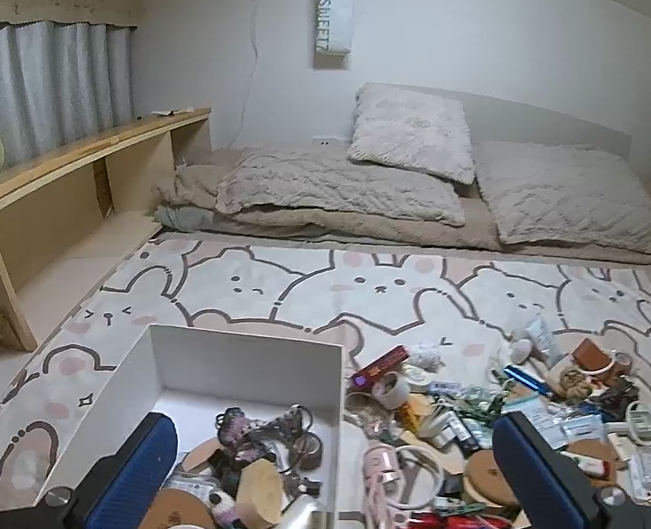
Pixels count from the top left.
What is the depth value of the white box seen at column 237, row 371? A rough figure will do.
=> approx. 48 cm
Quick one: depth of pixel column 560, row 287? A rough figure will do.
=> approx. 80 cm
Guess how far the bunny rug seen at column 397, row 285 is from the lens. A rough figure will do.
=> approx. 80 cm
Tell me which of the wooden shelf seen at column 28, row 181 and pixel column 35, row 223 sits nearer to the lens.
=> the wooden shelf seen at column 28, row 181
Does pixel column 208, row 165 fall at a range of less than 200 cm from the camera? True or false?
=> true
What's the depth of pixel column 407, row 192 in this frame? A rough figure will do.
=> approx. 102 cm
